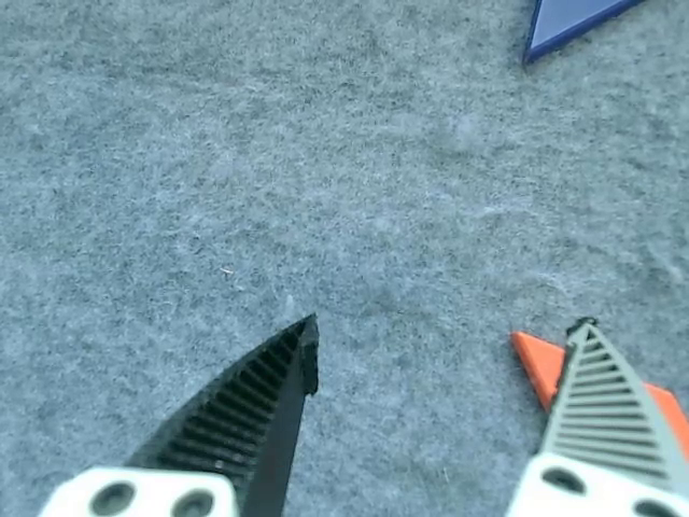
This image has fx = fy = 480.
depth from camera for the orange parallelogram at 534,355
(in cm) 15.2 cm
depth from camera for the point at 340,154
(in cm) 18.3 cm
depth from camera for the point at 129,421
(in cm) 16.6 cm
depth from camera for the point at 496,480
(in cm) 15.3 cm
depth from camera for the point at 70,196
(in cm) 18.8 cm
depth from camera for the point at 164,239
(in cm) 18.1 cm
